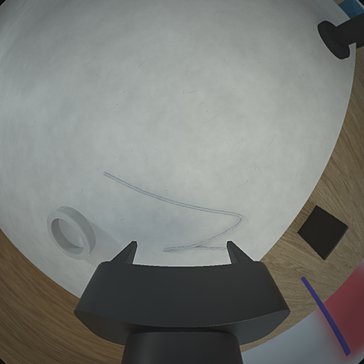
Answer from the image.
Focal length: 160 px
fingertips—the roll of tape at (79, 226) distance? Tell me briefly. Roughly 0.168 m.
